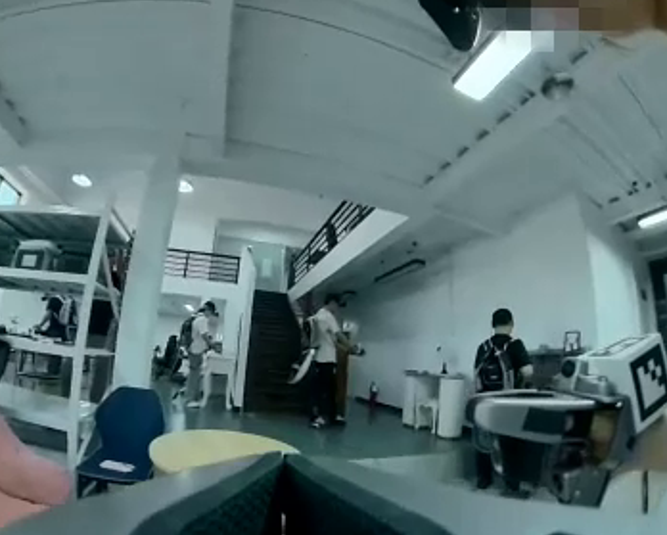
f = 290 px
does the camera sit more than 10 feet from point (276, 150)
No
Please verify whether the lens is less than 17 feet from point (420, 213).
Yes
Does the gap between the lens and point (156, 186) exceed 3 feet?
Yes
